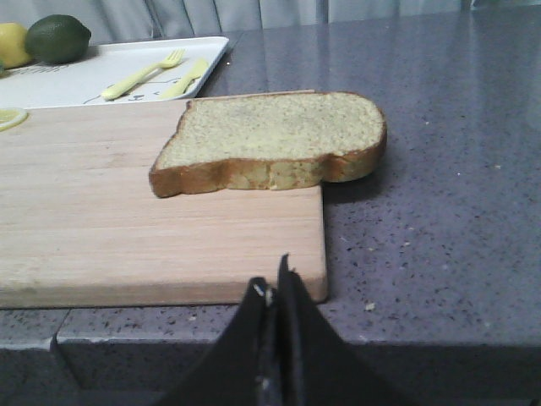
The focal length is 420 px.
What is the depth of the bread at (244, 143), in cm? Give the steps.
Physical size ~ 14.0 cm
Edge pixels: (162, 149), (385, 134)
Size in pixels = sqrt((385 - 162)**2 + (149 - 134)**2) = 224 px
Distance from the camera = focal length * physical size / size in pixels = 420 * 14.0 / 224 = 26.2 cm
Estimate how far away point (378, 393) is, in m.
0.063
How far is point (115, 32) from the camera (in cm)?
74.5
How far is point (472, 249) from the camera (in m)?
0.208
